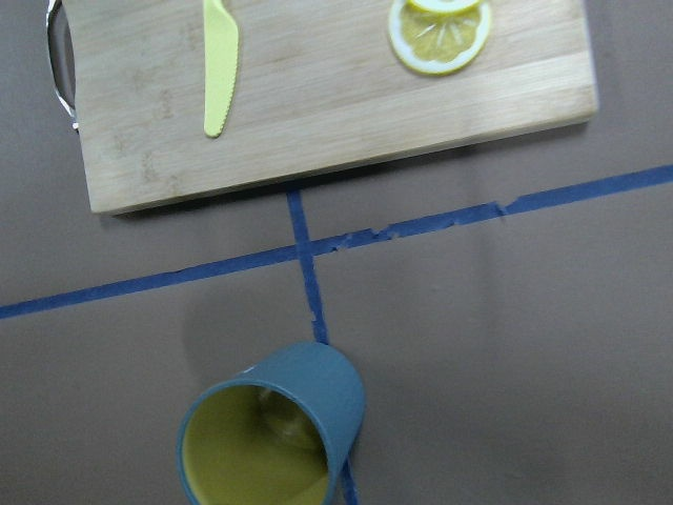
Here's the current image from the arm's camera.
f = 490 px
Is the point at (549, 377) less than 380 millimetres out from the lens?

Yes

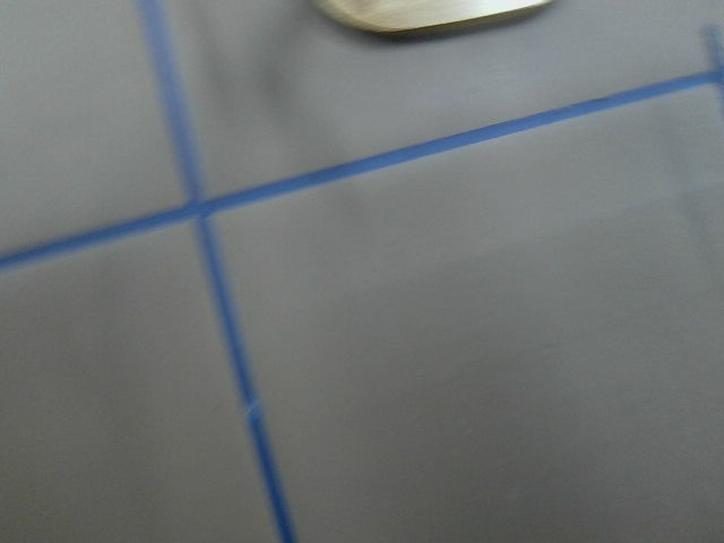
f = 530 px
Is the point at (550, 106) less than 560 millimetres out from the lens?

Yes

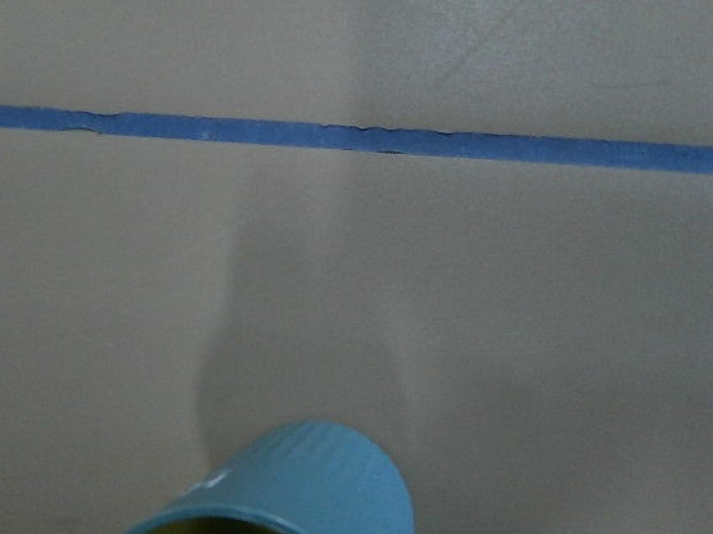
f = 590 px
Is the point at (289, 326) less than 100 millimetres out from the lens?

No

